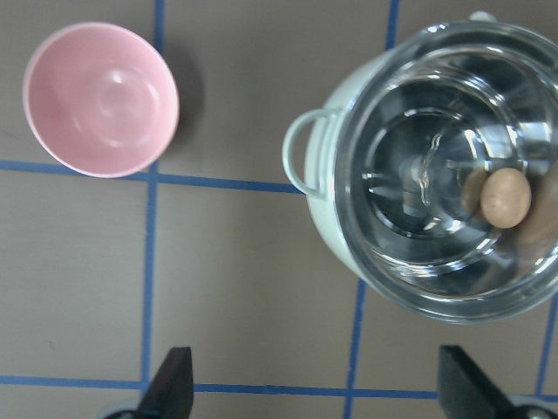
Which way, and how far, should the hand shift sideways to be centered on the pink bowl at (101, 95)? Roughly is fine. 19 centimeters left.
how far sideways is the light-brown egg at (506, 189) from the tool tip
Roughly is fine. 20 centimeters right.
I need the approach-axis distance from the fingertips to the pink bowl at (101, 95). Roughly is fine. ~26 centimeters.
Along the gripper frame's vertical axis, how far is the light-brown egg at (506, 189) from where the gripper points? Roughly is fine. 5 centimeters up.
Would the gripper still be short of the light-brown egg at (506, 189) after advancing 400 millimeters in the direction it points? No.
